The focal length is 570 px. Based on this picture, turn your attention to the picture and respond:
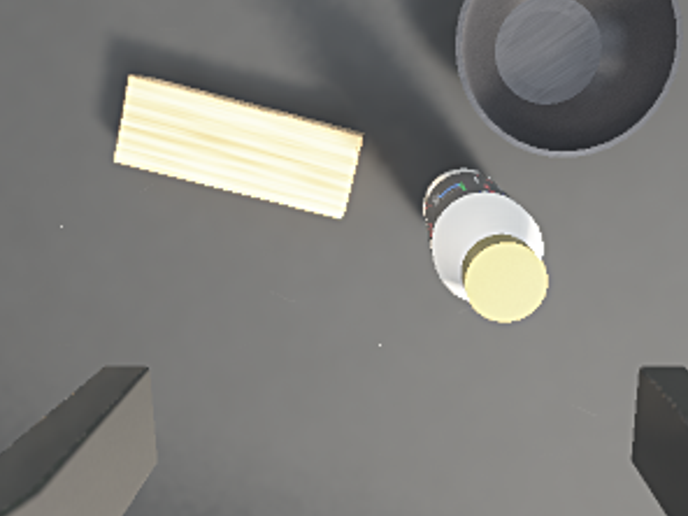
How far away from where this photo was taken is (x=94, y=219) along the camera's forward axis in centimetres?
35.7

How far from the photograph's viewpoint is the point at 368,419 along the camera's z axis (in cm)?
37.9

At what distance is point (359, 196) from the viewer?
1.107ft

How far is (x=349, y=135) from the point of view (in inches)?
11.94

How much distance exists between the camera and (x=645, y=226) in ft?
1.07

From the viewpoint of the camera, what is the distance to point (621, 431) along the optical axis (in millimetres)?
365

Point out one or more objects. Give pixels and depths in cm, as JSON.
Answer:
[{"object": "bottle", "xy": [498, 259], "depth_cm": 20.0}, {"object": "block", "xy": [238, 145], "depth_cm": 31.1}, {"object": "bowl", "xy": [568, 40], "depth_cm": 29.6}]

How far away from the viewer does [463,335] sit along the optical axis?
1.170 feet
